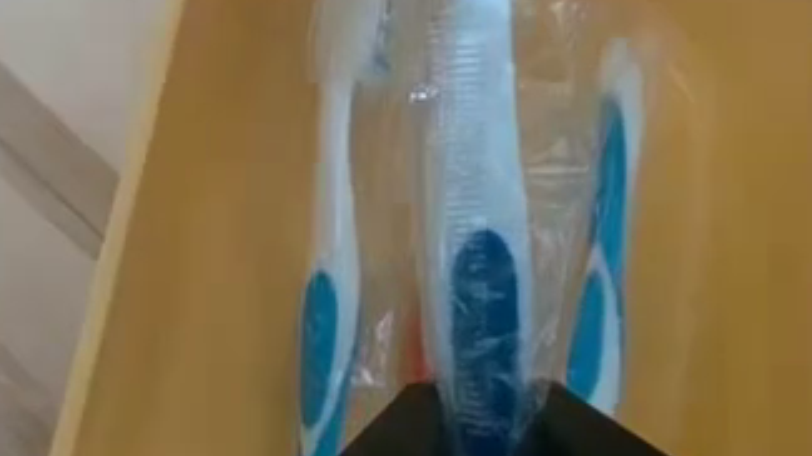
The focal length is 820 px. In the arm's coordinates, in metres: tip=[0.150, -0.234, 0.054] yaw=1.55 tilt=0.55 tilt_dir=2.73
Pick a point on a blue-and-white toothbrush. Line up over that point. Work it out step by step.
Blue-and-white toothbrush: at (332, 304)
Where the gripper would land: (487, 400)
Error right in the image ≈ -0.017 m
Error up in the image ≈ 0.017 m
Image right, in the arm's axes = (cos(yaw), sin(yaw)) = (cos(1.55), sin(1.55)) = (0.021, 1.000)
Image up, in the arm's axes = (-sin(yaw), cos(yaw)) = (-1.000, 0.021)
Move = error right × image right + error up × image up = -0.017 × (0.021, 1.000) + 0.017 × (-1.000, 0.021) = (-0.017, -0.017) m
Goal = tip + move = (0.150, -0.234) + (-0.017, -0.017) = (0.133, -0.251) m
Length of the move = √((-0.017)² + (-0.017)²) = 0.024 m
Lined up before moving (within 0.02 m)? 0.024 ≥ 0.02, so no
